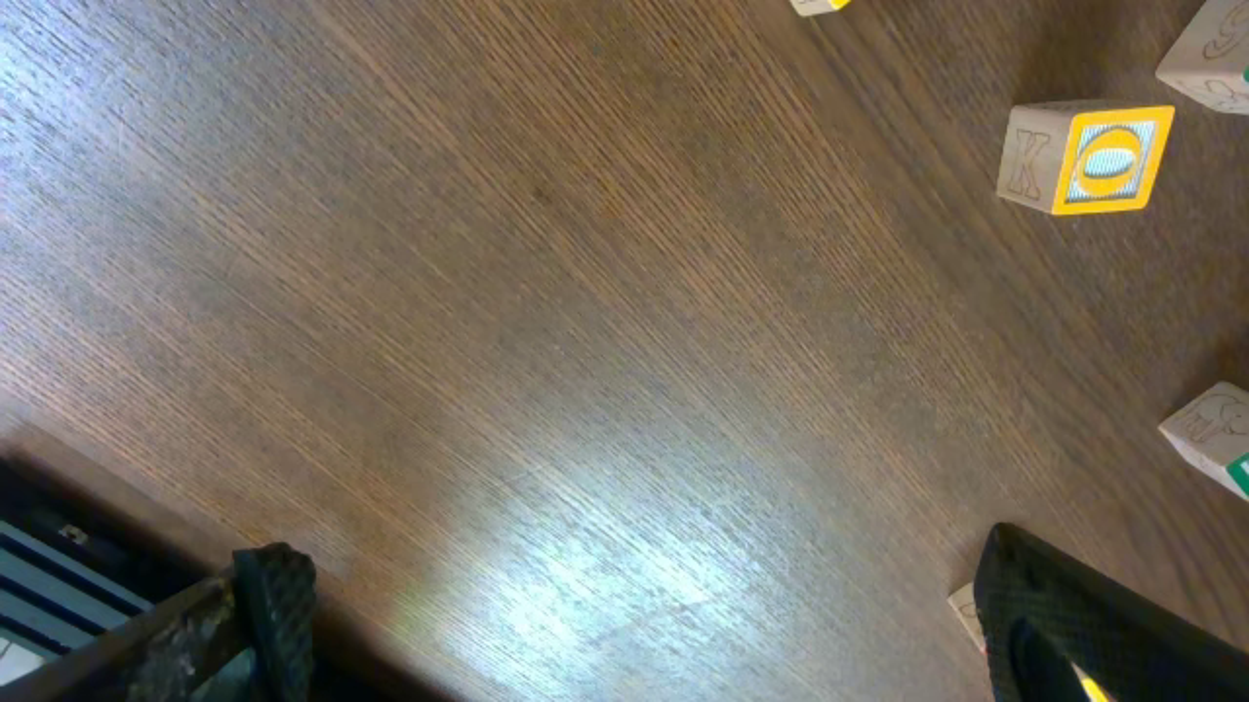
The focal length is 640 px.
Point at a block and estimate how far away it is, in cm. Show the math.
Pixel: (1082, 153)
Opposite edges: (1086, 102), (1086, 213)
Span in pixels = 213 - 102 = 111 px
Actual span: about 3.3 cm
Depth = focal length * actual span / span in pixels = 640 * 3.3 / 111 = 19.0 cm
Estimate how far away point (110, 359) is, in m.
0.23
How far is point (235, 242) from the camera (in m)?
0.22
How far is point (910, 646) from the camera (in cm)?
31.9
